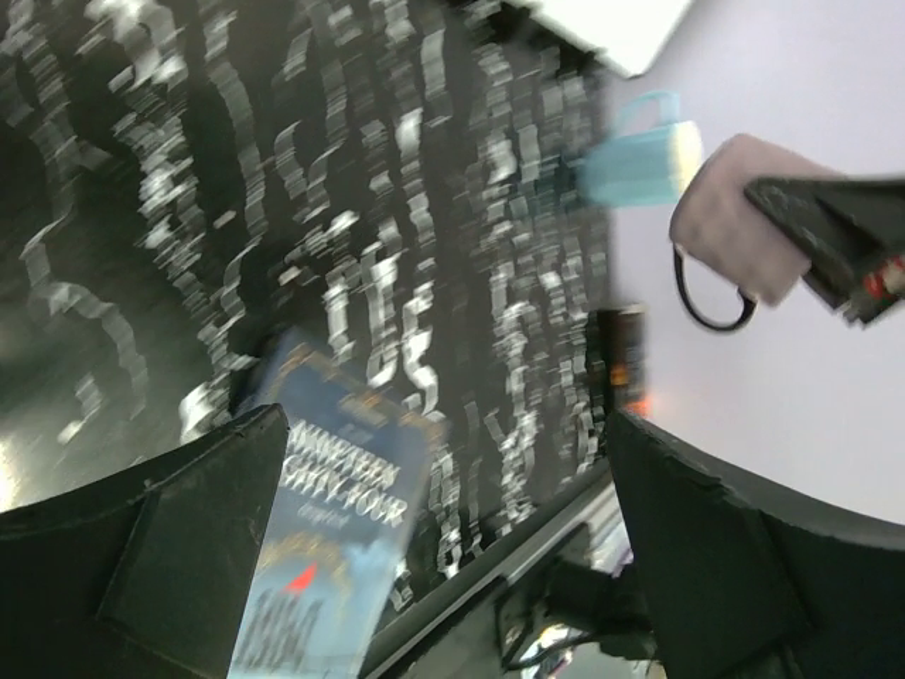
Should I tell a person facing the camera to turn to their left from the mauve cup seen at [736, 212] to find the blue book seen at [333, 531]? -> no
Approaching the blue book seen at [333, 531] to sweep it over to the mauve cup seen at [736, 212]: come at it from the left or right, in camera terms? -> left
